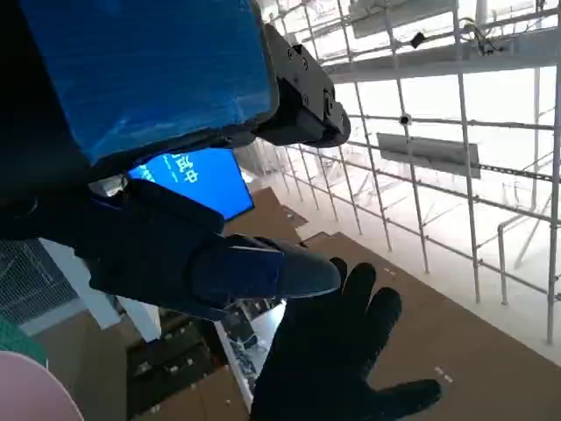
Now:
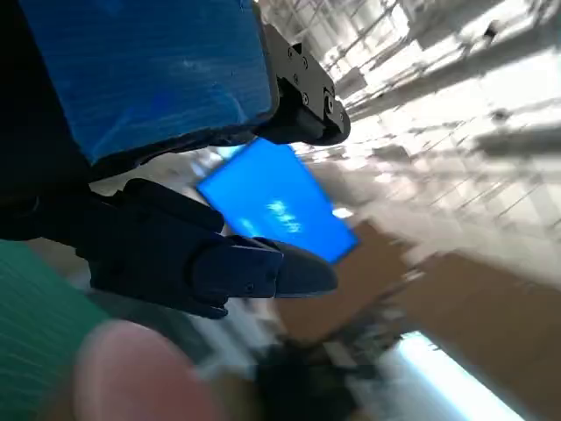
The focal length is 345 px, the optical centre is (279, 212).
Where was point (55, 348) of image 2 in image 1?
out of view
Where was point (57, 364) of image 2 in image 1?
out of view
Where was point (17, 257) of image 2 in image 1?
out of view
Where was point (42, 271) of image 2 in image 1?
out of view
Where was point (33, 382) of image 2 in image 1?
out of view
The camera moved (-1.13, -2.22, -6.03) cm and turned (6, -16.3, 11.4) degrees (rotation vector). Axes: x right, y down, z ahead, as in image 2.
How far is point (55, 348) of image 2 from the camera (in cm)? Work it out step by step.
Same point in image 1: out of view, so can't triangulate
Estimated depth ~ 36.6 cm
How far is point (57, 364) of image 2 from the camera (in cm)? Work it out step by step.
Same point in image 1: out of view, so can't triangulate
Estimated depth ~ 35.4 cm
